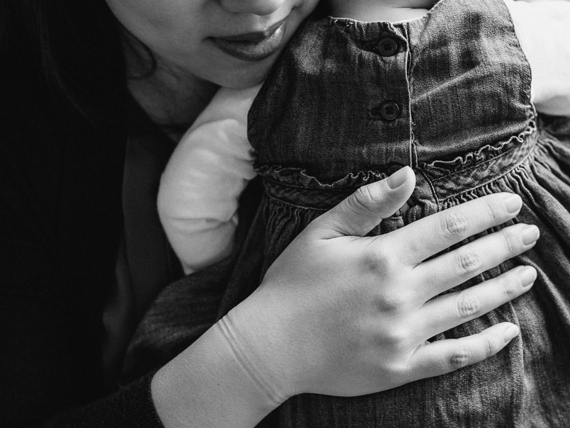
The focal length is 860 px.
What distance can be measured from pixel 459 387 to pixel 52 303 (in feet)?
1.34

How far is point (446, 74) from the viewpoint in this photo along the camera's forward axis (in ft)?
2.43

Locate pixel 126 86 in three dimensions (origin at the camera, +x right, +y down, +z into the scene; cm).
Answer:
(-16, -13, 90)

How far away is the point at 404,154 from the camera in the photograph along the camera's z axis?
73 centimetres

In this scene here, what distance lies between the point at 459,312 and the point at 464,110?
177 mm

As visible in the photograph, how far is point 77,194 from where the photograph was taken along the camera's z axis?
88 centimetres

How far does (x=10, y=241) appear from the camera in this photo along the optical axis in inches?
33.4

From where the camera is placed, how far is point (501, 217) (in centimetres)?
75

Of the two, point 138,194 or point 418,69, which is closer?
point 418,69

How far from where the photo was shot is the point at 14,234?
851 millimetres

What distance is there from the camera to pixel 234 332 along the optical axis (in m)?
0.75

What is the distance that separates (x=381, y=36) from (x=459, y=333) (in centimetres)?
27

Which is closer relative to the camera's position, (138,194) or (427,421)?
(427,421)

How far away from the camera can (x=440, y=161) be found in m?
0.75

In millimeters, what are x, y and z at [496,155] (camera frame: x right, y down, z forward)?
(188, -52, 757)

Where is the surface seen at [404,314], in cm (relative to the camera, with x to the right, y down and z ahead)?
(10, 9, 74)

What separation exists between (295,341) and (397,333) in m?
0.09

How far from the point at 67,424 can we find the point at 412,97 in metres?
0.44

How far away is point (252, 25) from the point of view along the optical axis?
2.39 ft

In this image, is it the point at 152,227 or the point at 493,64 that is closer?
the point at 493,64

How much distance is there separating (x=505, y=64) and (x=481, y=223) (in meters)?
0.14
